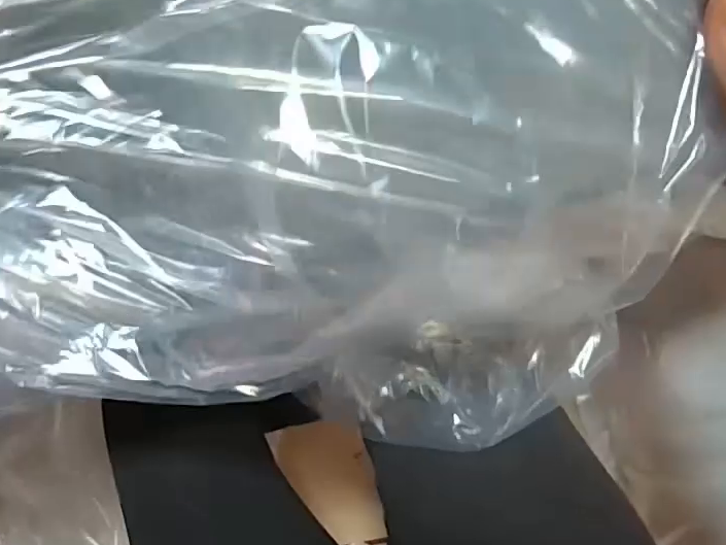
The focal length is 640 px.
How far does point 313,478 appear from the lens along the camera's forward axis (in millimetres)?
953

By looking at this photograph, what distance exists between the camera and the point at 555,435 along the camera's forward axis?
0.45m

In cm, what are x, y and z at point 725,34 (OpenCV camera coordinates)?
(16.6, -11.5, 24.8)

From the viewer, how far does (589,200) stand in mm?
290

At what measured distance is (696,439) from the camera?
2.519 feet

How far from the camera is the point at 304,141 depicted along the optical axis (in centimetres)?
28.4

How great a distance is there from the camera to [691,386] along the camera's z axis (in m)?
0.79

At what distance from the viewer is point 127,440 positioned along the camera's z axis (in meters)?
0.47

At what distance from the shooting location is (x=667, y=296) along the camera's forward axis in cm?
83.9

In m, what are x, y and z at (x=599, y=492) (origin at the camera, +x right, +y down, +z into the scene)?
(0.177, 0.170, 0.441)

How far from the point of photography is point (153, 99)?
0.917 feet
